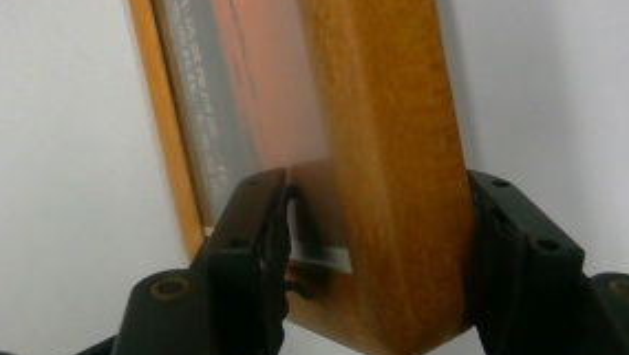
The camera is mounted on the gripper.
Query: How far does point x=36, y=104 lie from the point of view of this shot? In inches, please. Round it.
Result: 7
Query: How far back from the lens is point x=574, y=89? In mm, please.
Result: 197
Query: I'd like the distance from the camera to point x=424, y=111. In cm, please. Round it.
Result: 8
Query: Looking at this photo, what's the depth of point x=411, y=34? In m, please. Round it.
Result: 0.08
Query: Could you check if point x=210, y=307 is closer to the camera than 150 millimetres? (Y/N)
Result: Y
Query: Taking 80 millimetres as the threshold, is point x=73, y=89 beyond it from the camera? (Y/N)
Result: Y
